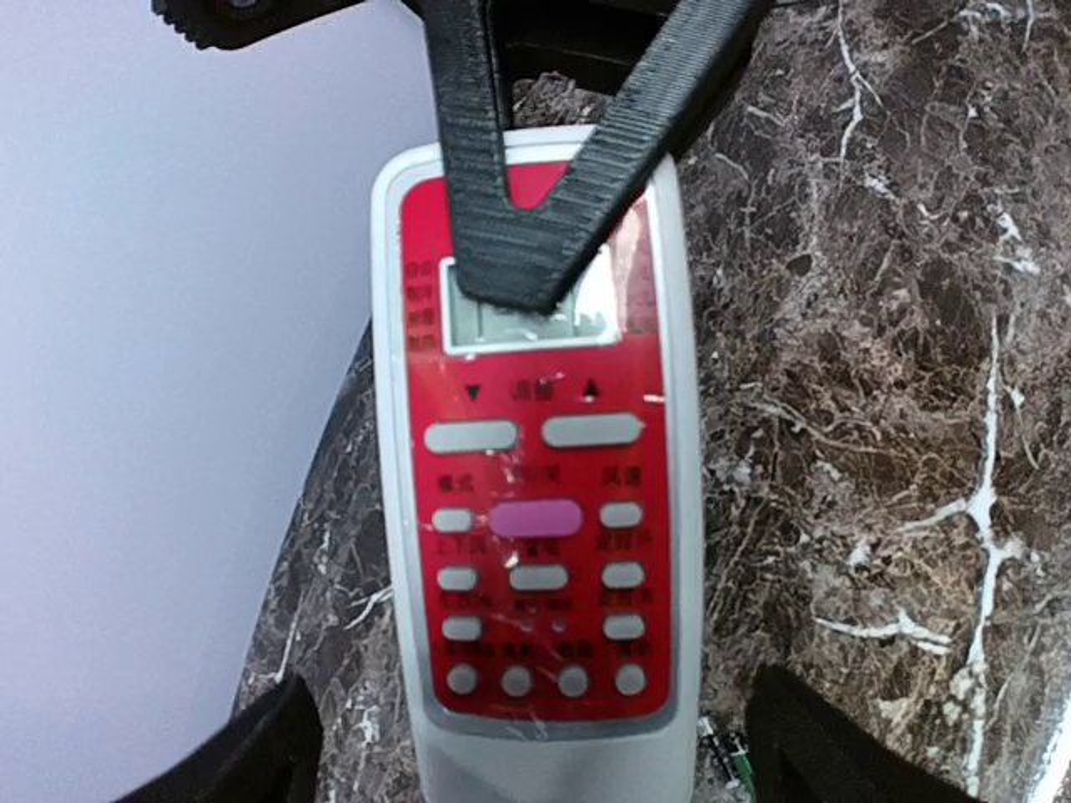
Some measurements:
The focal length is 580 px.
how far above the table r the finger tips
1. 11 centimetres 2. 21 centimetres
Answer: 2
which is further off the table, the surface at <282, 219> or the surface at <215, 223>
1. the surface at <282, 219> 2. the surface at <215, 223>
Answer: 2
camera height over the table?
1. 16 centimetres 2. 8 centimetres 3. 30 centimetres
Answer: 3
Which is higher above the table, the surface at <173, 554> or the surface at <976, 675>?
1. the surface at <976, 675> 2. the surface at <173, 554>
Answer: 2
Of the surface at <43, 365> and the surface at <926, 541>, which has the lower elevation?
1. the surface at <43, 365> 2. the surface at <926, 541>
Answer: 2
